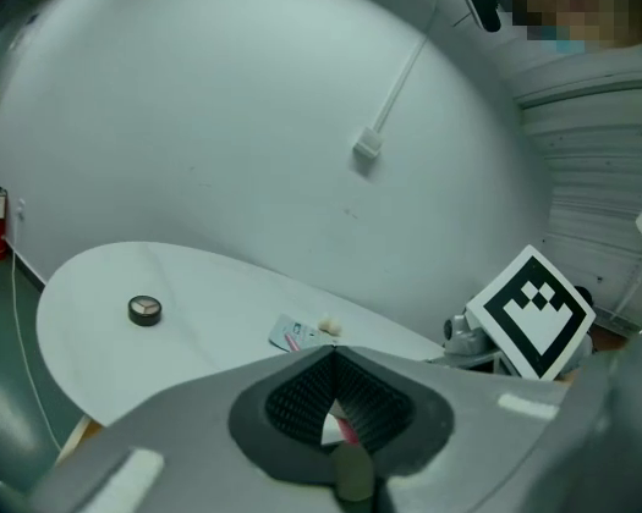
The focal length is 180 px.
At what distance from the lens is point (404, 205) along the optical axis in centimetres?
69.7

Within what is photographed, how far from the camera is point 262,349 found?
267mm

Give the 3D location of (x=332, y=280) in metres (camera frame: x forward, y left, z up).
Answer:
(0.705, -0.042, -0.093)

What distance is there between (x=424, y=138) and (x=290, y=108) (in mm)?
566

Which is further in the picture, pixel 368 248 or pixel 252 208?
pixel 368 248

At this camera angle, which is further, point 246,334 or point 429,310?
point 429,310

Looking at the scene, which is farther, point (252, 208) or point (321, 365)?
point (252, 208)

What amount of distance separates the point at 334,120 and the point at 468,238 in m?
0.880

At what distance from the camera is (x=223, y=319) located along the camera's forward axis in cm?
29.0

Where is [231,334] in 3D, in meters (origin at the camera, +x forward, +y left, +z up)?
(0.268, 0.143, -0.124)

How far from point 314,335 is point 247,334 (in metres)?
0.146

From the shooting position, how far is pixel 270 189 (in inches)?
23.23

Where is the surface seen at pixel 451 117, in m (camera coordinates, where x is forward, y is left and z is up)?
(0.644, -0.627, 0.681)

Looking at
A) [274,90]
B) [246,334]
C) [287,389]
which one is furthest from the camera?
[274,90]

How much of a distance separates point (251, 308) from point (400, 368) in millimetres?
349

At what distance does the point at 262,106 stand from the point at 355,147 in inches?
13.93

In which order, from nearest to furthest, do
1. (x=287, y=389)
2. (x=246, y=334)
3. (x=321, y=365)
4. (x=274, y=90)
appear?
1. (x=287, y=389)
2. (x=321, y=365)
3. (x=246, y=334)
4. (x=274, y=90)

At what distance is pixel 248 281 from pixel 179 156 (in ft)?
1.636

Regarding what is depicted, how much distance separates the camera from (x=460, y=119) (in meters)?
0.652

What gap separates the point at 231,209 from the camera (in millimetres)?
578

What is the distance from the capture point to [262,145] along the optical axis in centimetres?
54.9

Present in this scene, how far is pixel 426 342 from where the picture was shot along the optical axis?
0.618 metres

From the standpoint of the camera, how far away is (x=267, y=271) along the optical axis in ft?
2.020
